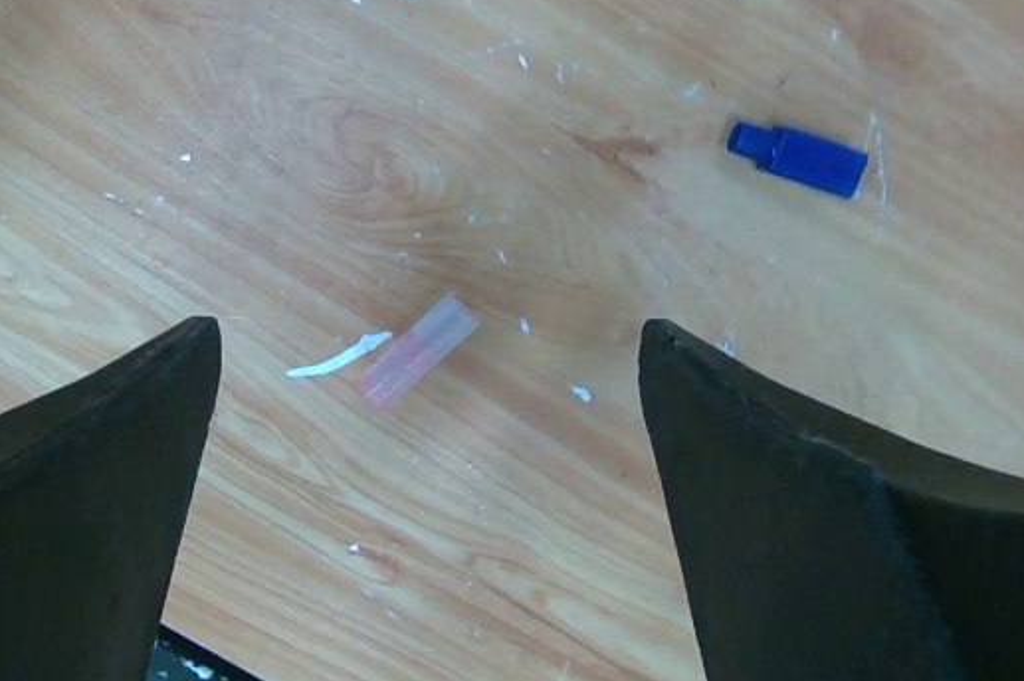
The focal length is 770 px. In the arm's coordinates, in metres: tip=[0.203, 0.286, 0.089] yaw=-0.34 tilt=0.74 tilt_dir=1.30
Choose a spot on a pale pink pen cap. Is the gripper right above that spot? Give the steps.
Pale pink pen cap: at (446, 327)
Going straight down, the gripper lands at: (428, 269)
Gap right in the picture ≈ 0.006 m
Gap up in the picture ≈ -0.017 m
Picture right, in the arm's axes = (cos(yaw), sin(yaw)) = (cos(-0.34), sin(-0.34)) = (0.943, -0.333)
Picture up, in the arm's axes = (-sin(yaw), cos(yaw)) = (0.333, 0.943)
Move = gap right × picture right + gap up × picture up = 0.006 × (0.943, -0.333) + (-0.017) × (0.333, 0.943) = (0.000, -0.018) m
New position = tip + move = (0.203, 0.286) + (0.000, -0.018) = (0.203, 0.268) m
Distance to move = √(0.000² + (-0.018)²) = 0.018 m
Lined up (within 0.02 m)? 0.018 < 0.02, so yes
